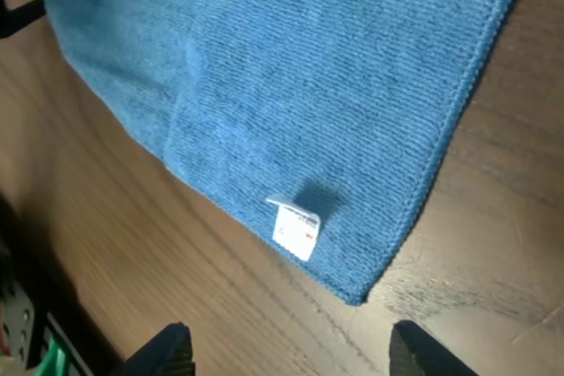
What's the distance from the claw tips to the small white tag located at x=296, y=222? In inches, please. Approx. 3.8 inches
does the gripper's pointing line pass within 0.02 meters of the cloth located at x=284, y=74 No
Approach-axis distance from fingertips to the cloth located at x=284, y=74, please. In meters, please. Approx. 0.126 meters
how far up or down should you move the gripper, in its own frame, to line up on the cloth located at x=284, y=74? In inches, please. Up: 1.7 inches
